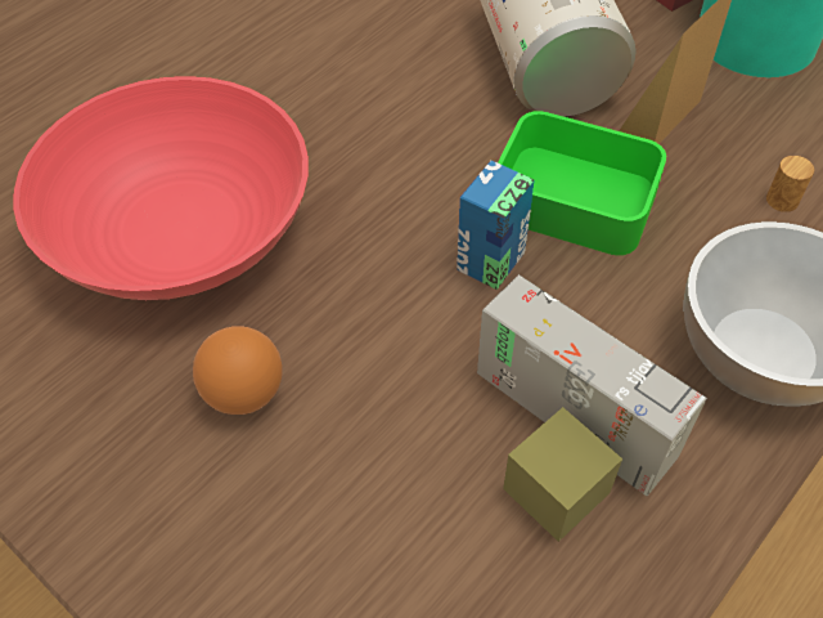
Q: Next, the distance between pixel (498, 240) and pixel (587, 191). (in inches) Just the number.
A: 3.8
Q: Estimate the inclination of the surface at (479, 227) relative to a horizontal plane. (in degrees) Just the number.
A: 90
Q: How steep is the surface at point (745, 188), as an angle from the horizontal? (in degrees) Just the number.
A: 0
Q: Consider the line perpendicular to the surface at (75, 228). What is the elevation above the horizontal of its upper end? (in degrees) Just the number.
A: 49
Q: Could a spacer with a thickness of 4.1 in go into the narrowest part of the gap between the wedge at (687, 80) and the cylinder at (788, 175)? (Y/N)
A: N
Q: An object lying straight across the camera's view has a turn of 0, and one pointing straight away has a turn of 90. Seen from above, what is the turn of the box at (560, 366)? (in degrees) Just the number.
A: 42
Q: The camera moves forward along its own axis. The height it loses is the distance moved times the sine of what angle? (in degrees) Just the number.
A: 54
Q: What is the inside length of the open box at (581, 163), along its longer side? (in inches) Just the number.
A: 3.2
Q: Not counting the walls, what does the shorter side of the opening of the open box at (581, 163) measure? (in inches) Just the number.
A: 2.3
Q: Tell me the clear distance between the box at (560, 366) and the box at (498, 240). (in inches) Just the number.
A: 1.3
